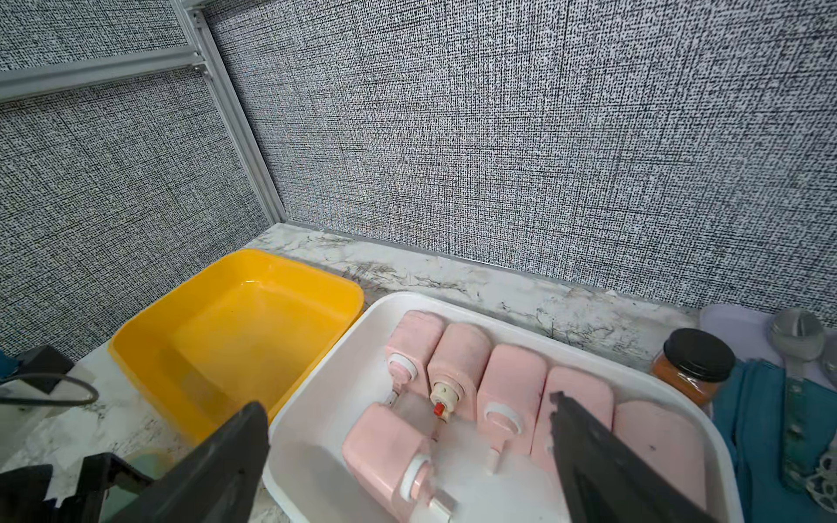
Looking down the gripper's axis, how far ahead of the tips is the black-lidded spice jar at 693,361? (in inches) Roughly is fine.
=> 5
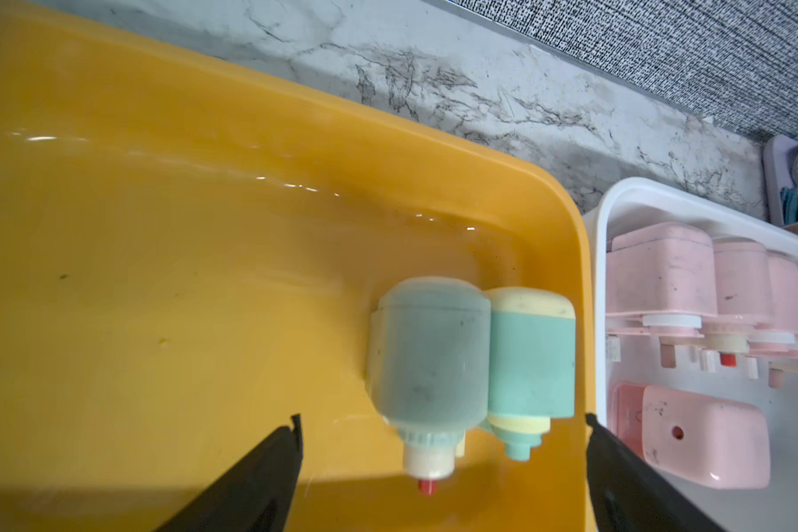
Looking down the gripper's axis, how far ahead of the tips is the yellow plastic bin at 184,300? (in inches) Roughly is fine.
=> 3
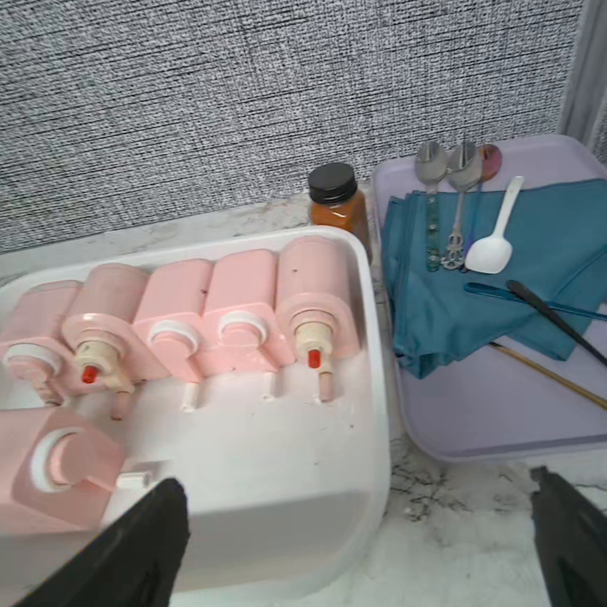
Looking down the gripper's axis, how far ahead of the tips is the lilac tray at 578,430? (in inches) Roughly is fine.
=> 5
